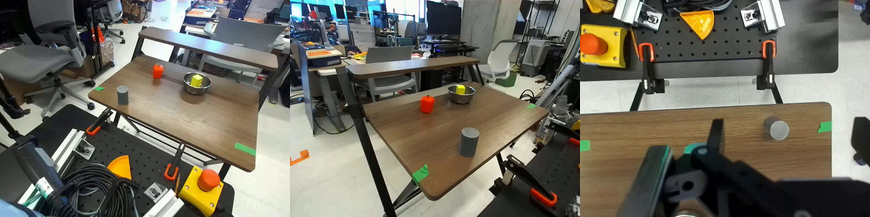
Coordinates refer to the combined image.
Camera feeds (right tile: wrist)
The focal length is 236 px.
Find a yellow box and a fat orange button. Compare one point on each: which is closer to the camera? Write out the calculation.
Yellow box: pixel (614, 46), depth ≈ 46.2 cm
Fat orange button: pixel (592, 44), depth ≈ 41.5 cm
Depths: 41.5 < 46.2
Closer to the camera: fat orange button
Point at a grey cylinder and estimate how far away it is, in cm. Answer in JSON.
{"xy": [778, 128], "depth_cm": 51.7}
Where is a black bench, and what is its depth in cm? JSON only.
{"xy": [808, 50], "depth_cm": 56.6}
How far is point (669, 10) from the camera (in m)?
0.509
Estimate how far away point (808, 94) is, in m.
1.292
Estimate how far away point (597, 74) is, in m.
0.513
